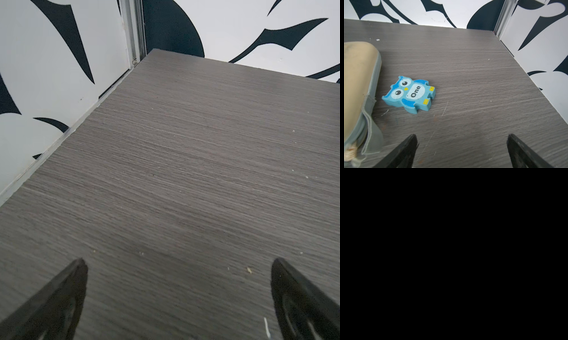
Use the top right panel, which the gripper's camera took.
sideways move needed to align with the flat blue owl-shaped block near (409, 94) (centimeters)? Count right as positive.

-8.3

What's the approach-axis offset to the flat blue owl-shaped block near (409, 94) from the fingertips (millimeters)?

68

